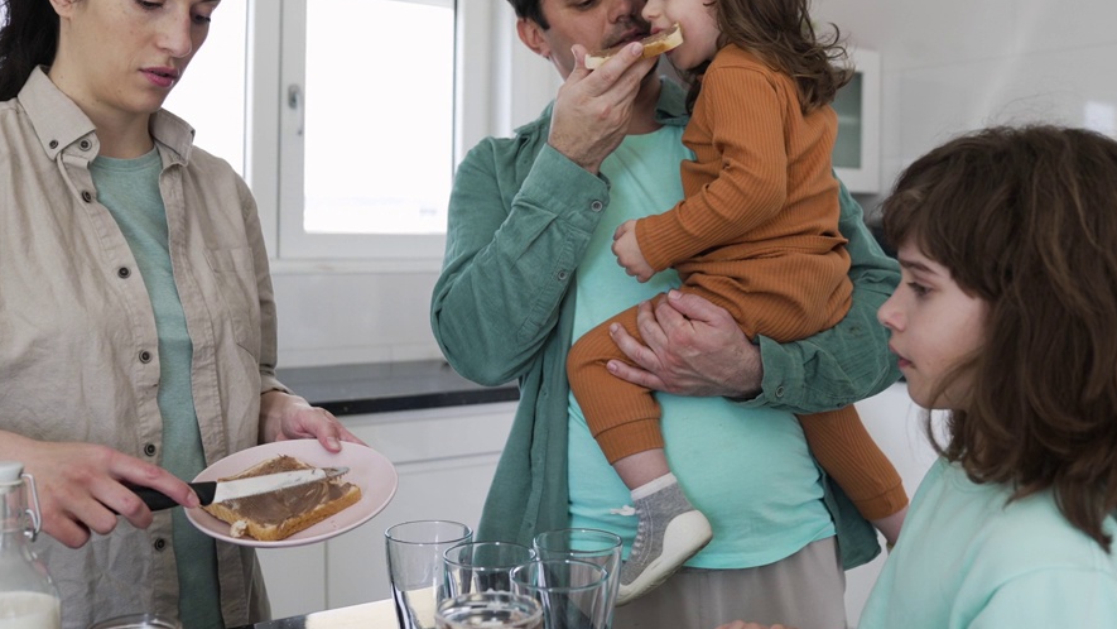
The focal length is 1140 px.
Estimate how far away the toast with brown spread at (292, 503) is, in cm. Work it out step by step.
Opposite edges: (204, 508), (360, 493)
Physical size ~ 15.3 cm
Size in the image = sqrt((360 - 204)**2 + (508 - 493)**2) = 157 px
Distance = focal length * physical size / size in the image = 1140 * 15.3 / 157 = 111.1 cm
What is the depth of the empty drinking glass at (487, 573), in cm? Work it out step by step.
Opposite edges: (442, 569), (533, 558)
Physical size ~ 7.5 cm
Size in the image = sqrt((533 - 442)**2 + (569 - 558)**2) = 92 px
Distance = focal length * physical size / size in the image = 1140 * 7.5 / 92 = 92.9 cm
